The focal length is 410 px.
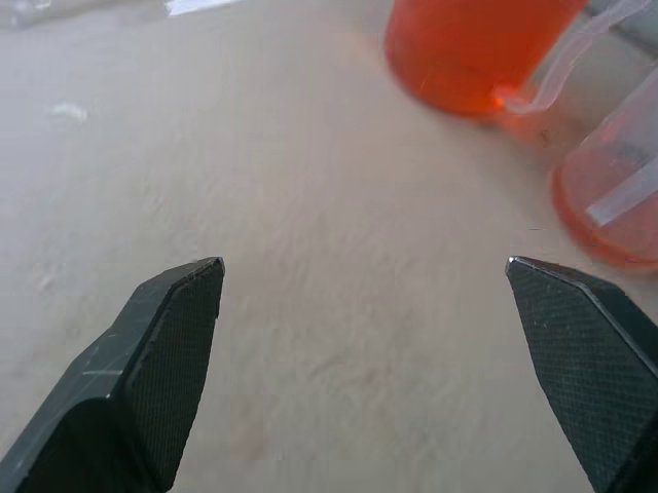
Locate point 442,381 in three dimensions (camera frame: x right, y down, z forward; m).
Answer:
(0.038, 0.046, 0.138)

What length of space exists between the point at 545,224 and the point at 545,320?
121mm

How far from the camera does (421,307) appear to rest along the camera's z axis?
0.152 m

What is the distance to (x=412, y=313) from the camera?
5.93 inches

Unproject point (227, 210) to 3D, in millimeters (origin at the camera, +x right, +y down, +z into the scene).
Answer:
(-40, -15, 161)

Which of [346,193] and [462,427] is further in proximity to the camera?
[346,193]

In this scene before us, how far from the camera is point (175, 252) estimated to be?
146 mm

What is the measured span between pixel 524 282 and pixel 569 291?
0.065ft

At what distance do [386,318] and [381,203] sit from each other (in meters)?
0.053

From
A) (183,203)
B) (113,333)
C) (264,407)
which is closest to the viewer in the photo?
(113,333)

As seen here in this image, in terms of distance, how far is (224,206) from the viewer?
16.1 cm

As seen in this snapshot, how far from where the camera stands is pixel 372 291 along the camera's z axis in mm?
153

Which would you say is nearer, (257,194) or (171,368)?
(171,368)

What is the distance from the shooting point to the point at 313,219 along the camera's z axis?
165 mm

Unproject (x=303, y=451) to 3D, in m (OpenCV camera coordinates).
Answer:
(-0.008, 0.061, 0.120)

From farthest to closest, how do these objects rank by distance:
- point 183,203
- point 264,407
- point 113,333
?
point 183,203 > point 264,407 > point 113,333

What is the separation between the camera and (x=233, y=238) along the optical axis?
15.4cm

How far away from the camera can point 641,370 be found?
2.42 inches

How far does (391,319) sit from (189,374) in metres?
0.086

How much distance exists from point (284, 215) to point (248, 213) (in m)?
0.014

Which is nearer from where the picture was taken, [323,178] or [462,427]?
[462,427]

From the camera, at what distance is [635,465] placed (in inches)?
2.44
